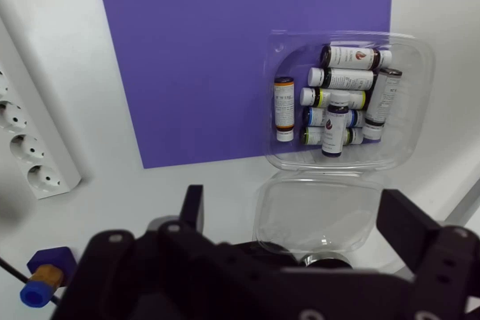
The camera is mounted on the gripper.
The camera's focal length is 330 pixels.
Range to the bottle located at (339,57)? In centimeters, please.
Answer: 37.0
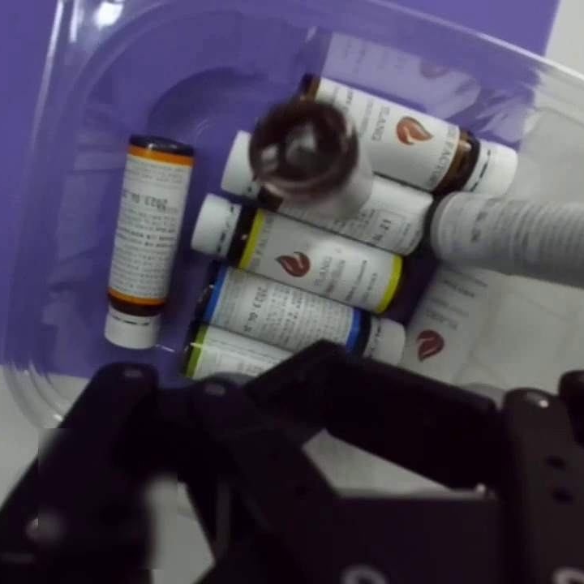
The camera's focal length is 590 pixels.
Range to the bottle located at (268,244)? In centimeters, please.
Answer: 20.7
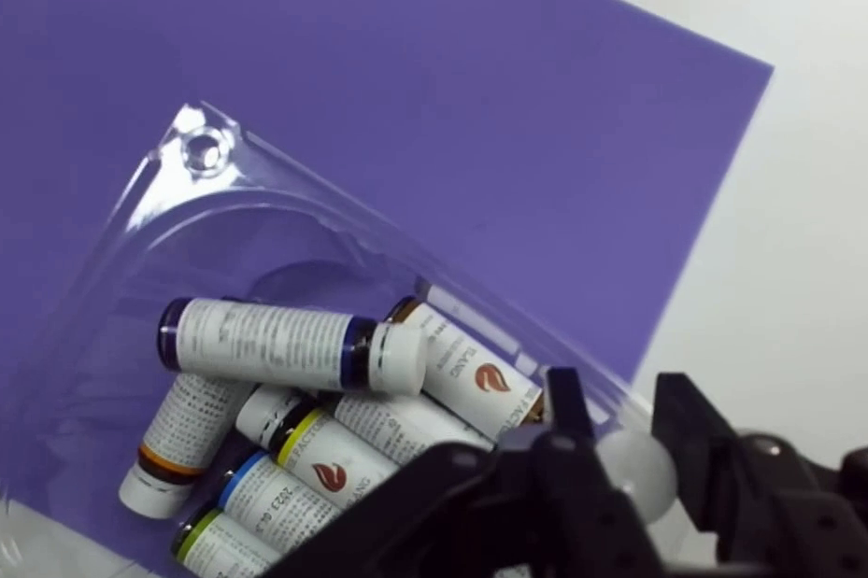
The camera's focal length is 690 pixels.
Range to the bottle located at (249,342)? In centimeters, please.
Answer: 20.8
